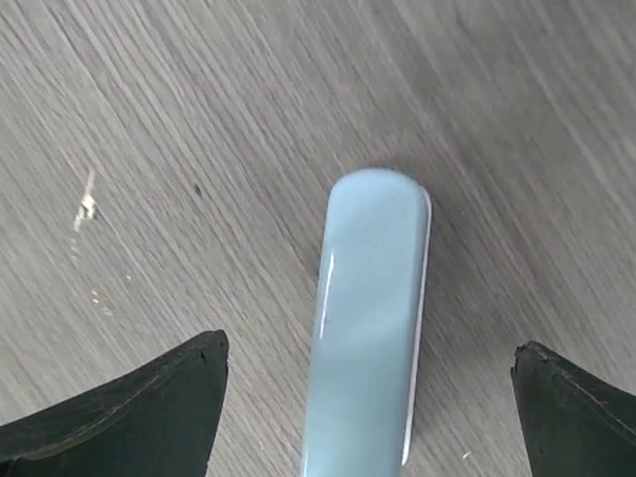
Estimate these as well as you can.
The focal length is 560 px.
### how far forward along the tool axis is the blue stapler at (378,215) relative to the finger tips
Answer in millimetres. Digits only.
29

### sideways move needed to align with the blue stapler at (378,215) (millimetres)? Digits only. Positive means right.
+3

